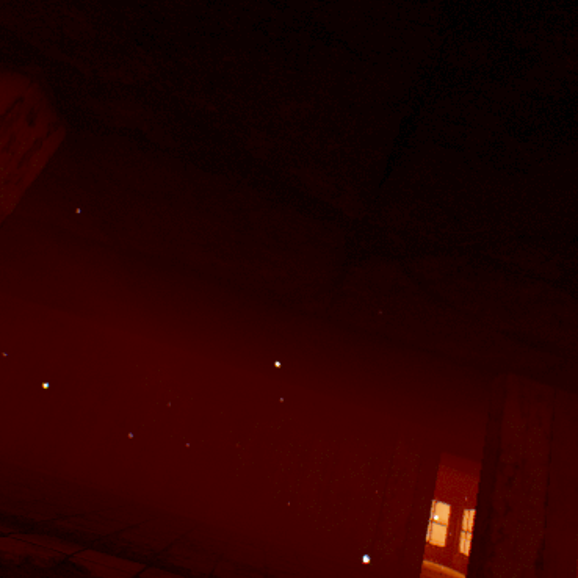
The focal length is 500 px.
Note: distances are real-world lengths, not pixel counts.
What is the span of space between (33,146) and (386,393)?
22.4 feet

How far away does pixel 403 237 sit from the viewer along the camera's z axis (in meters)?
3.68

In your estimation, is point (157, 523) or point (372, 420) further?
point (372, 420)

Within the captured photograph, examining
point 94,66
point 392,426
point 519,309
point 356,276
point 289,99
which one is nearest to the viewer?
point 289,99

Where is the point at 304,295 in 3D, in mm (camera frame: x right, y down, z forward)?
(202, 42, 5707)

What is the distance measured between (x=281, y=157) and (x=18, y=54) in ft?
5.95

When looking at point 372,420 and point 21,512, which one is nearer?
point 21,512

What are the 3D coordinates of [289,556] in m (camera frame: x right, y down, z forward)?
(0.08, 3.90, 8.11)

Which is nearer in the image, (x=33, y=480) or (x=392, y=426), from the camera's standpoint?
(x=33, y=480)

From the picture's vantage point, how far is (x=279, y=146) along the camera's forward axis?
9.60 ft

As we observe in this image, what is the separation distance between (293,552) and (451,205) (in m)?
7.70

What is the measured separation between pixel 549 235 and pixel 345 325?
3.26 meters

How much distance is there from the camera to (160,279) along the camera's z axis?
22.0 feet

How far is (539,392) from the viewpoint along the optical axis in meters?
5.63

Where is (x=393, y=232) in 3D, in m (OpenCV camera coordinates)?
(0.80, -0.43, 3.68)

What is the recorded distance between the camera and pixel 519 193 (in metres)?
2.44

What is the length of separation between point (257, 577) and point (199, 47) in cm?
534

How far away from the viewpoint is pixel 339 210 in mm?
3524

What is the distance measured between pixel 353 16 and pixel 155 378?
9604 mm

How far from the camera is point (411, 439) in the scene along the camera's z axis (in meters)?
10.3

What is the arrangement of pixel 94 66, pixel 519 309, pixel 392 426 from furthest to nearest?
pixel 392 426 > pixel 519 309 > pixel 94 66

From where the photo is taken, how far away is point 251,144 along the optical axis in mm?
3042

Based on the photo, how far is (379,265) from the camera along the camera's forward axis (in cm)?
420
